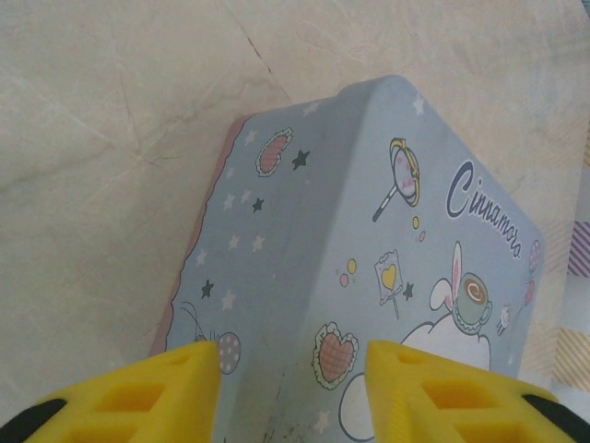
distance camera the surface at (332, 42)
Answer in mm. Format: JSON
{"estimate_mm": 186}

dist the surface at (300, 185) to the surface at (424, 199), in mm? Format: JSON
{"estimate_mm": 40}

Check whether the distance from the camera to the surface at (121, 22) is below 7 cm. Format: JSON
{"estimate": false}

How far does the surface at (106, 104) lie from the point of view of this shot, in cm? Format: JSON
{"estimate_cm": 12.2}

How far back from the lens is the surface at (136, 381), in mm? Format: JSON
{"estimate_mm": 70}

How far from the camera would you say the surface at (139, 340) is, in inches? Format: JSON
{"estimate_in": 5.4}

